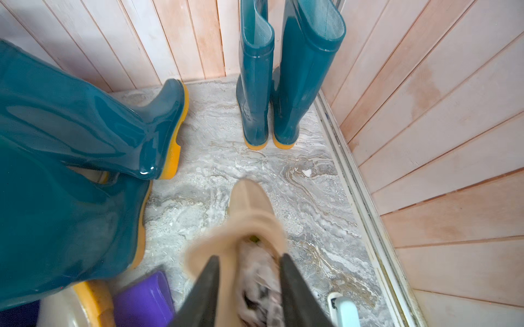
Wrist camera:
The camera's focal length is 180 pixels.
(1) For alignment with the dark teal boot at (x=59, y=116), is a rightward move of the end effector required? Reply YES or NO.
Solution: NO
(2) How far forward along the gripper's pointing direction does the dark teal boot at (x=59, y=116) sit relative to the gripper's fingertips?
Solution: About 0.212 meters, forward only.
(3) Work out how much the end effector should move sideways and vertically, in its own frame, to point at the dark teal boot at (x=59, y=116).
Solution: It's 0.295 meters to the left and 0.021 meters up in the gripper's frame.
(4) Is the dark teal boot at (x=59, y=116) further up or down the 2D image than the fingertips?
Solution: The dark teal boot at (x=59, y=116) is further up in the 2D image.
